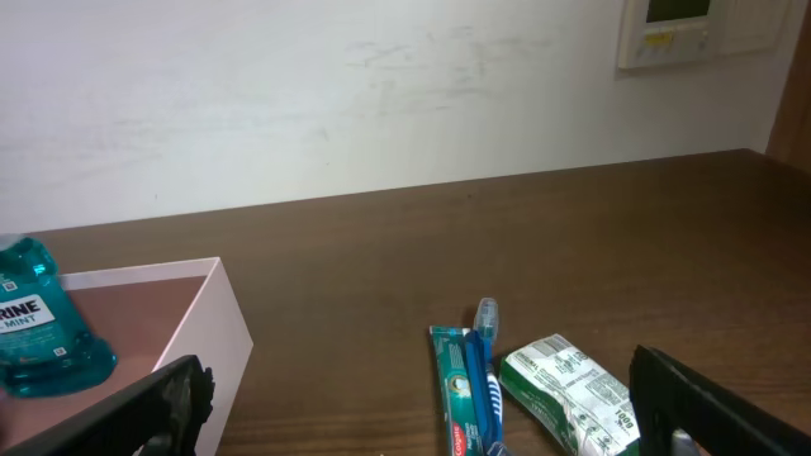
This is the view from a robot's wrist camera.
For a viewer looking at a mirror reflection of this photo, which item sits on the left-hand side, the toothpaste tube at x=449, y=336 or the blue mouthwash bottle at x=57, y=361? the toothpaste tube
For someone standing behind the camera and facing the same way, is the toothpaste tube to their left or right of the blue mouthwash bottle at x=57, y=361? right
